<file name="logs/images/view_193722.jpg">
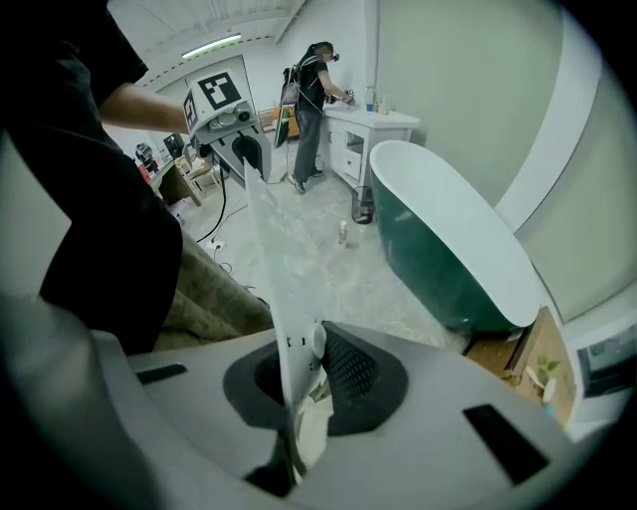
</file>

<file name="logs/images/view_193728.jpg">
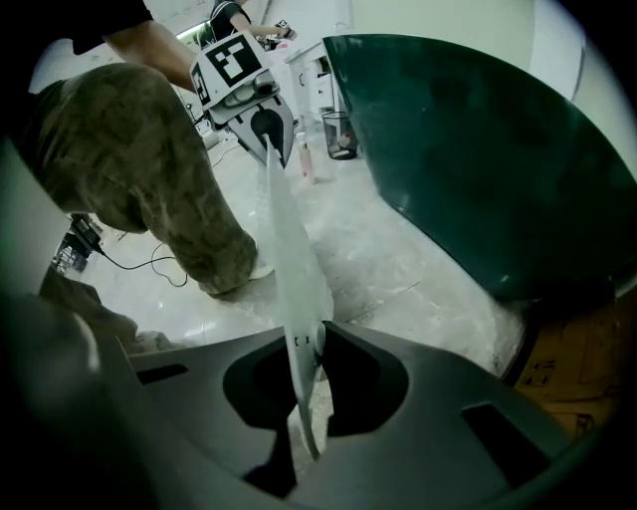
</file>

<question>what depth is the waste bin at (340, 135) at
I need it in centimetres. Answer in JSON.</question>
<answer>{"answer_cm": 83.4}</answer>
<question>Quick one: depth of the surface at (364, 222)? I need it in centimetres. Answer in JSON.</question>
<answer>{"answer_cm": 59.4}</answer>
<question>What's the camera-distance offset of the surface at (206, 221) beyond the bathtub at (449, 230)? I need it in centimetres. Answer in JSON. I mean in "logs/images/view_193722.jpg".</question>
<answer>{"answer_cm": 60.3}</answer>
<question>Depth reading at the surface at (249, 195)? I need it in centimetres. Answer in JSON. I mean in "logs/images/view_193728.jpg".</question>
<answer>{"answer_cm": 81.7}</answer>
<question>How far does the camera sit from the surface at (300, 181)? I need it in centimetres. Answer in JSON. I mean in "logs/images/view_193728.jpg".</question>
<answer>{"answer_cm": 82.3}</answer>
